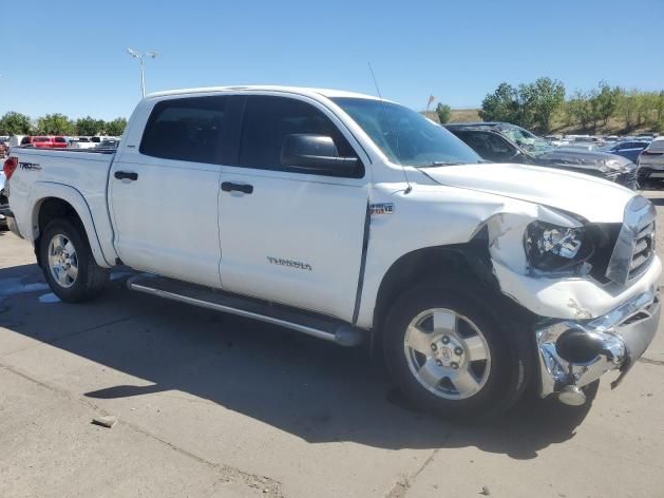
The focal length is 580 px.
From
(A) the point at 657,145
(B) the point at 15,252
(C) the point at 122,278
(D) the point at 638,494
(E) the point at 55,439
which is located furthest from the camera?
(A) the point at 657,145

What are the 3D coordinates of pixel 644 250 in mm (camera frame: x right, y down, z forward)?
(1930, 10, 3580)

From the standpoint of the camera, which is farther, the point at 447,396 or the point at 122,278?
the point at 122,278

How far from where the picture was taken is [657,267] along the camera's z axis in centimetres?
377

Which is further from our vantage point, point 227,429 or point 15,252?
point 15,252

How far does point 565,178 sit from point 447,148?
38.6 inches

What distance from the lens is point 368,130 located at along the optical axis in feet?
12.8

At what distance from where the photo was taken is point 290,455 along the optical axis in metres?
3.11

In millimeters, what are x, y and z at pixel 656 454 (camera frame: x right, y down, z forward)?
(1739, 1102, 3114)

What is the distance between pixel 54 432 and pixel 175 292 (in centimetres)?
153

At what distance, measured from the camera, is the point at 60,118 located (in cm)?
7838

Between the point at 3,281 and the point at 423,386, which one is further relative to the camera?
the point at 3,281

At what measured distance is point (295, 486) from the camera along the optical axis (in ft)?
9.32

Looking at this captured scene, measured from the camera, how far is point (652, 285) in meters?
3.59

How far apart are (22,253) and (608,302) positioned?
321 inches

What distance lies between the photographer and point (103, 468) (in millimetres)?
2982

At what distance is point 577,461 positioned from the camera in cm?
306

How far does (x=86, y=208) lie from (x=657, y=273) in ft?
15.0

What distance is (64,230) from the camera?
552cm

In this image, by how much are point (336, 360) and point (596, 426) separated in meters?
1.87

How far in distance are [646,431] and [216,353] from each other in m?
2.97

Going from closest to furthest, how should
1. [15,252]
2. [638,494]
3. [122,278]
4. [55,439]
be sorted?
1. [638,494]
2. [55,439]
3. [122,278]
4. [15,252]

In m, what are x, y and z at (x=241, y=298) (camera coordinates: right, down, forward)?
(-0.70, 0.38, 4.48)
